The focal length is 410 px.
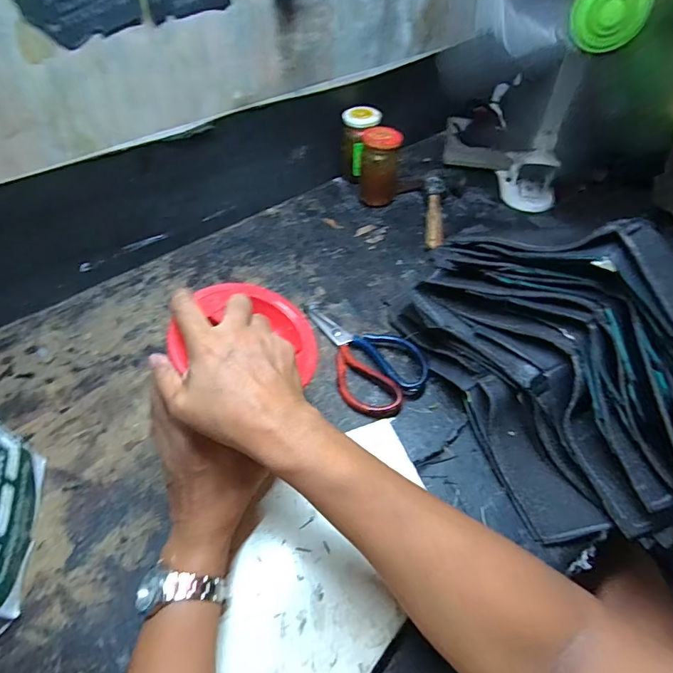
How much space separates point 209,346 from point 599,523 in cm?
37.1

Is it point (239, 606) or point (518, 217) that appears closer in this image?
point (239, 606)

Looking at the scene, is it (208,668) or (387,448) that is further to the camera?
(387,448)

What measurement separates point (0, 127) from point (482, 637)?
65.3 cm

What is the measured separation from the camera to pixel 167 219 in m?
0.636

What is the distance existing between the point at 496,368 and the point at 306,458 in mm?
240

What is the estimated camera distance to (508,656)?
0.234 metres

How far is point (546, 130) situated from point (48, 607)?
861 mm

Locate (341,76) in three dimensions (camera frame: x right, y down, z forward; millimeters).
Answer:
(8, -425, 677)

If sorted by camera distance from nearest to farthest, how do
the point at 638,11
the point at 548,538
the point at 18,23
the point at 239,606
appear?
1. the point at 239,606
2. the point at 548,538
3. the point at 18,23
4. the point at 638,11

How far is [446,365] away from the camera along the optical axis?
18.37 inches

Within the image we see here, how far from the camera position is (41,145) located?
49.0 centimetres

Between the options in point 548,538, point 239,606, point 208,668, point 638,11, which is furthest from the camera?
point 638,11

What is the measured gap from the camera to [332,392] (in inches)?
18.78

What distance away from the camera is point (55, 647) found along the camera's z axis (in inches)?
12.73

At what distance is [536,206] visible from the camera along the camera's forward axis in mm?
687

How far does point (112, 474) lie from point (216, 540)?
16.7 cm

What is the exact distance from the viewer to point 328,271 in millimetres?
606

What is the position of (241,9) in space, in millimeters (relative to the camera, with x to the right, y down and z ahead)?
(-123, -424, 534)

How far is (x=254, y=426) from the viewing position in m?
0.264

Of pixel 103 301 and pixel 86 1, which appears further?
pixel 103 301

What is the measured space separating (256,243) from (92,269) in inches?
9.86

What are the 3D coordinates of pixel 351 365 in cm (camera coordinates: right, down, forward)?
(1.7, 3.5, 49.1)
